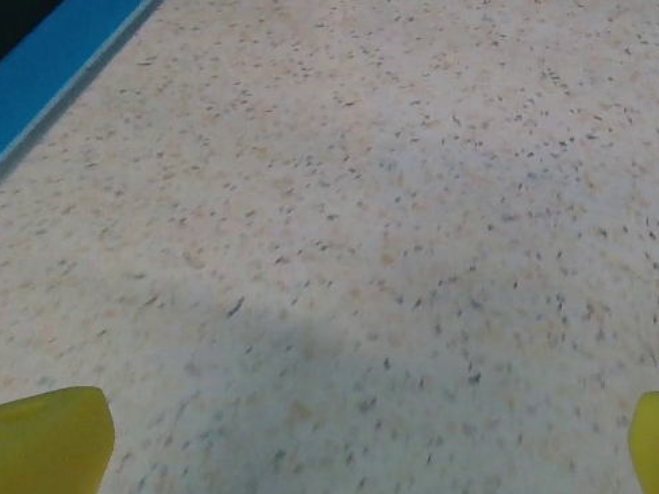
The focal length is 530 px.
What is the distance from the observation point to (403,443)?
16.1 centimetres

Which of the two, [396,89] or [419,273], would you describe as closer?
[419,273]

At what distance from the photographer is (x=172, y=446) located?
0.17 meters

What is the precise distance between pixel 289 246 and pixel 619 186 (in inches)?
5.07

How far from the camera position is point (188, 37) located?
27.9 cm

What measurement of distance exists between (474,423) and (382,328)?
0.04 meters

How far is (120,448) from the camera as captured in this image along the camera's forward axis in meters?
0.17

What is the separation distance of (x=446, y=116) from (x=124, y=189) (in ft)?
0.47

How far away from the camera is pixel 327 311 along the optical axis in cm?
18.7

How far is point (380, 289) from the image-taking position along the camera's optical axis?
188mm

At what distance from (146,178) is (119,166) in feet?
0.06

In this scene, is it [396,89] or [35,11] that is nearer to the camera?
[396,89]

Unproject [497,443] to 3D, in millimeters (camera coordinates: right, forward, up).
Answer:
(50, 156, -59)

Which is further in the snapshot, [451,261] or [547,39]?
[547,39]

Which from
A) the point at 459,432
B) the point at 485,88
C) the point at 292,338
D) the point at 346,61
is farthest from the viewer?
the point at 346,61

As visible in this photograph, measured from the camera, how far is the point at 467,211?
19.9 cm

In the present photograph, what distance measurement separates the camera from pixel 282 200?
214 millimetres

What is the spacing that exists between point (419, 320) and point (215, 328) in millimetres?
72

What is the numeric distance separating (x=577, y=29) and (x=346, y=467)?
22.2cm

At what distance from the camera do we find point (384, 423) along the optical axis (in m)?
0.17

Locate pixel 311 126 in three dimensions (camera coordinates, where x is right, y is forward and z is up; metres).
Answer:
(-0.008, 0.233, 0.054)

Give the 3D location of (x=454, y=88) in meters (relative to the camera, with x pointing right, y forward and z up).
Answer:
(0.057, 0.233, 0.072)

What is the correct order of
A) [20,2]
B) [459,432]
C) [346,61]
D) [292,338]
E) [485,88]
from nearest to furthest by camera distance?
[459,432]
[292,338]
[485,88]
[346,61]
[20,2]
